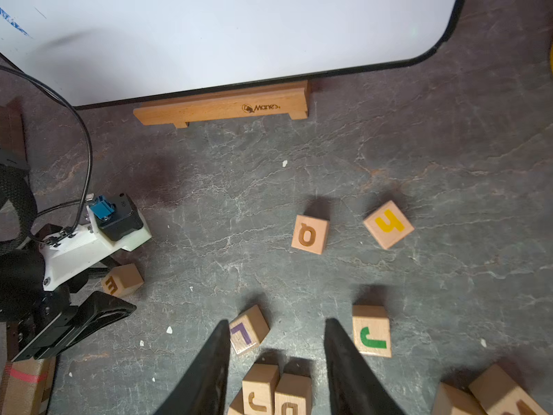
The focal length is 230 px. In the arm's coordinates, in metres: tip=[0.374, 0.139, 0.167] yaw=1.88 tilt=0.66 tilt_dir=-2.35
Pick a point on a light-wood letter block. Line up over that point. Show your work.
Light-wood letter block: pixel (388, 225)
Going straight down, the gripper lands at: (326, 273)
Gap right in the picture ≈ 0.057 m
Gap up in the picture ≈ 0.046 m
Picture right, in the arm's axes = (cos(yaw), sin(yaw)) = (cos(1.88), sin(1.88)) = (-0.304, 0.953)
Picture up, in the arm's axes = (-sin(yaw), cos(yaw)) = (-0.953, -0.304)
Move = gap right × picture right + gap up × picture up = 0.057 × (-0.304, 0.953) + 0.046 × (-0.953, -0.304) = (-0.061, 0.040) m
Goal = tip + move = (0.374, 0.139) + (-0.061, 0.040) = (0.313, 0.179) m
Distance to move = √((-0.061)² + 0.040²) = 0.073 m
Already lined up (within 0.02 m)? 0.073 ≥ 0.02, so no
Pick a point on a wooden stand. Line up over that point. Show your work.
Wooden stand: pixel (282, 98)
Going straight down, the gripper lands at: (326, 273)
Gap right in the picture ≈ -0.027 m
Gap up in the picture ≈ 0.148 m
Picture right, in the arm's axes = (cos(yaw), sin(yaw)) = (cos(1.88), sin(1.88)) = (-0.304, 0.953)
Picture up, in the arm's axes = (-sin(yaw), cos(yaw)) = (-0.953, -0.304)
Move = gap right × picture right + gap up × picture up = -0.027 × (-0.304, 0.953) + 0.148 × (-0.953, -0.304) = (-0.133, -0.071) m
Goal = tip + move = (0.374, 0.139) + (-0.133, -0.071) = (0.241, 0.068) m
Distance to move = √((-0.133)² + (-0.071)²) = 0.151 m
Already lined up (within 0.02 m)? 0.151 ≥ 0.02, so no
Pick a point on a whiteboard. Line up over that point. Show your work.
Whiteboard: pixel (107, 51)
Going straight down, the gripper lands at: (326, 273)
Gap right in the picture ≈ -0.186 m
Gap up in the picture ≈ 0.195 m
Picture right, in the arm's axes = (cos(yaw), sin(yaw)) = (cos(1.88), sin(1.88)) = (-0.304, 0.953)
Picture up, in the arm's axes = (-sin(yaw), cos(yaw)) = (-0.953, -0.304)
Move = gap right × picture right + gap up × picture up = -0.186 × (-0.304, 0.953) + 0.195 × (-0.953, -0.304) = (-0.129, -0.237) m
Goal = tip + move = (0.374, 0.139) + (-0.129, -0.237) = (0.245, -0.098) m
Distance to move = √((-0.129)² + (-0.237)²) = 0.270 m
Already lined up (within 0.02 m)? 0.270 ≥ 0.02, so no
